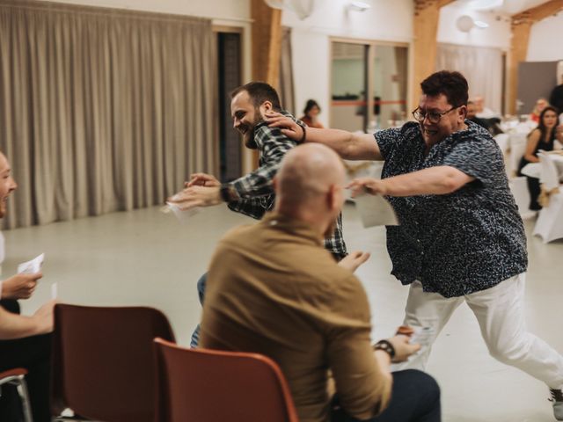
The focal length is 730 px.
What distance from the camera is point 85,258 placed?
6.16 metres

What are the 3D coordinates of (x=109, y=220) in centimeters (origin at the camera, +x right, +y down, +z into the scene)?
(-195, 10, 822)

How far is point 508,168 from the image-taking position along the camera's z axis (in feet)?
28.5

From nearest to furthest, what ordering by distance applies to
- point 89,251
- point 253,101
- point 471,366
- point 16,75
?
point 253,101
point 471,366
point 89,251
point 16,75

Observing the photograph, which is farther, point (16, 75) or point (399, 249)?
point (16, 75)

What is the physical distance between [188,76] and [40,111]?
7.00ft

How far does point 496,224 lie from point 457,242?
16cm

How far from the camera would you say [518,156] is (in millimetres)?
8719

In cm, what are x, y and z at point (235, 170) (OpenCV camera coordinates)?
(-68, -59, 1072)

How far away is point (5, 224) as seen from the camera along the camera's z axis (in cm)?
773

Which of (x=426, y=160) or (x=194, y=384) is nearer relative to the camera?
(x=194, y=384)

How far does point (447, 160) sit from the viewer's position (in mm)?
2512

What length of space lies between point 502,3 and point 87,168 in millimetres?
8404

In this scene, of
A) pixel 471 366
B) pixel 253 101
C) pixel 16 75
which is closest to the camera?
pixel 253 101

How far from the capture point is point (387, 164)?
2871mm

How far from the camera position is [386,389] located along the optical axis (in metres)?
1.67

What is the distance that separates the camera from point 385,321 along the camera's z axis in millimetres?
4422

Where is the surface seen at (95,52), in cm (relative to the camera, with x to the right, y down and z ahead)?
(-214, -183, 836)

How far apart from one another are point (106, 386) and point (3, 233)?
230 inches

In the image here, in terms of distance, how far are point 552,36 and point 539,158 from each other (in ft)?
33.5

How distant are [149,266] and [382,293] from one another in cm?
194

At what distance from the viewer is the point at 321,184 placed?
1618mm

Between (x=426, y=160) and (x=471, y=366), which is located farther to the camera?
(x=471, y=366)
